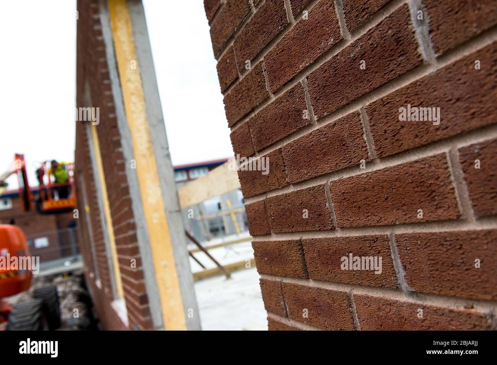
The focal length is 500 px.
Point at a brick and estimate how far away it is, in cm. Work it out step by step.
Position in the image: (409, 316)
Edge pixels: (356, 311), (489, 323)
Apparent size = sqrt((489 - 356)^2 + (323 - 311)^2) = 134 px
Physical size: about 15.5 cm
Depth = focal length * physical size / apparent size = 500 * 15.5 / 134 = 57.8 cm
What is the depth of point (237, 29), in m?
0.64
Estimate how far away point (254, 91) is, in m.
0.63
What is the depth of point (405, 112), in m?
0.57
